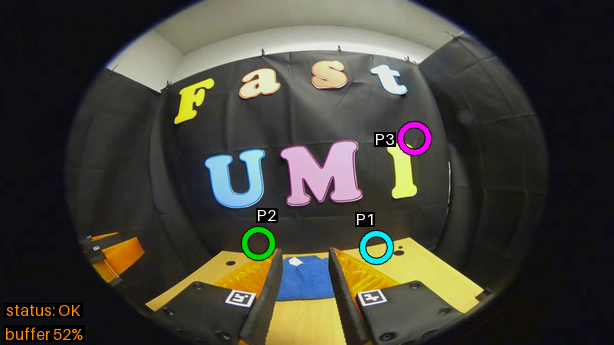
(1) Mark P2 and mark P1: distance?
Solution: 62.9 cm.
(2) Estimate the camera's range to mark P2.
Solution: 76.2 cm.
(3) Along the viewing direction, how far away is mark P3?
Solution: 71.5 cm.
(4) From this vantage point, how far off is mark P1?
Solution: 71.6 cm.
